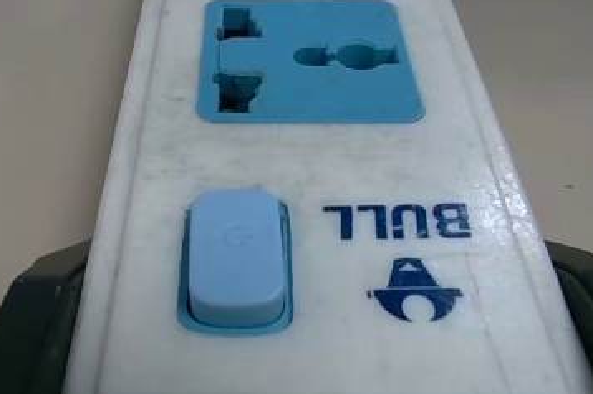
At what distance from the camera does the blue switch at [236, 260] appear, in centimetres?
Roughly 7.2 centimetres from the viewpoint.
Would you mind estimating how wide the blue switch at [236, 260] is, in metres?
Probably around 0.011 metres.
